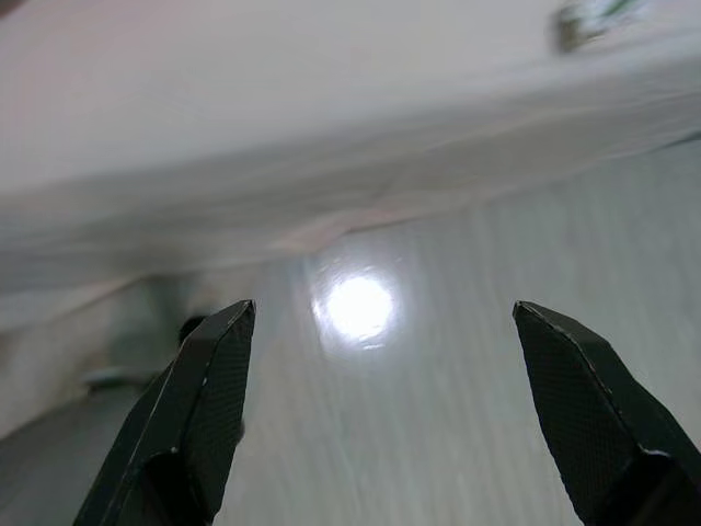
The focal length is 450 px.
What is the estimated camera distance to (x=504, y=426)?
63.2cm

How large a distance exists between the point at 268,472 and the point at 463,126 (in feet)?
1.782

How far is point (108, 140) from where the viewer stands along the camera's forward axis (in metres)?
0.203

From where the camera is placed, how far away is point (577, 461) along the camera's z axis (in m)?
0.080

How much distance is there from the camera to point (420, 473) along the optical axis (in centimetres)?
61.4

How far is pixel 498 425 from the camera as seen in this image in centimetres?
63.2

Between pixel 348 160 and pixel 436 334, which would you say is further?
pixel 436 334

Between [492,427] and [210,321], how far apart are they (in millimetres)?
629

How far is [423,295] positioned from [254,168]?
1.533ft

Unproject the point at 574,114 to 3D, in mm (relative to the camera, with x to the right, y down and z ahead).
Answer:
(135, -86, 267)

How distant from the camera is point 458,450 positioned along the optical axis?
0.623 meters

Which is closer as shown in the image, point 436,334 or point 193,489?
point 193,489

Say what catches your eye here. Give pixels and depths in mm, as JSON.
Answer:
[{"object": "floor", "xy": [460, 384], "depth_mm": 637}]

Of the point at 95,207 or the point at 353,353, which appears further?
the point at 353,353

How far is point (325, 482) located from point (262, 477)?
8.7cm

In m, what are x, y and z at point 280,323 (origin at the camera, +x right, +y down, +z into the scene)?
(-0.100, 0.096, 0.634)

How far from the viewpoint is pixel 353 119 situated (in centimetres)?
22.6

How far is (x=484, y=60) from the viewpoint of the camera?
9.20 inches
